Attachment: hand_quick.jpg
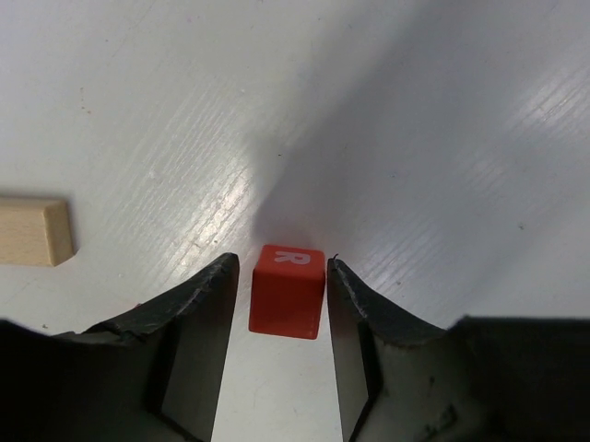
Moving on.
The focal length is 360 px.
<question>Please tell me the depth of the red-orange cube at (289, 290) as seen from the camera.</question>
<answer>140 millimetres.</answer>
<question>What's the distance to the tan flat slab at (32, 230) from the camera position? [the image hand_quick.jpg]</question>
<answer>The tan flat slab at (32, 230) sits about 160 millimetres away.</answer>
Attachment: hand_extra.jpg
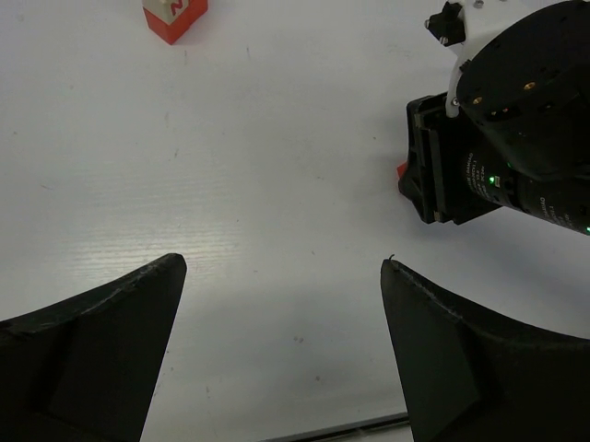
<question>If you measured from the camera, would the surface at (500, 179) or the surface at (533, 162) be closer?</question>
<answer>It looks like the surface at (533, 162) is nearer.</answer>
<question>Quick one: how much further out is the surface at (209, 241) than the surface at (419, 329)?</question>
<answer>By about 235 millimetres.</answer>
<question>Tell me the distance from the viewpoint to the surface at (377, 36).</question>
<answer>About 407 millimetres.</answer>
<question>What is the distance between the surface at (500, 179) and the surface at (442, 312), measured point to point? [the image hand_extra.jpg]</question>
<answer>The distance is about 168 millimetres.</answer>
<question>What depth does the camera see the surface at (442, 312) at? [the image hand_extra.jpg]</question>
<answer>That's 88 millimetres.</answer>
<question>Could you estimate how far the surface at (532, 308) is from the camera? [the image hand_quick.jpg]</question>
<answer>It's 171 millimetres away.</answer>
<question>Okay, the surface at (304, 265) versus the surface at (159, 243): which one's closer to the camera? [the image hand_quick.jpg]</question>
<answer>The surface at (304, 265) is the nearer one.</answer>
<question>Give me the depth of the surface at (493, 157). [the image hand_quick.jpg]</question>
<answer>The surface at (493, 157) sits about 152 millimetres away.</answer>
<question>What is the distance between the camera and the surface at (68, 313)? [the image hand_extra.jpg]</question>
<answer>It's 85 millimetres away.</answer>
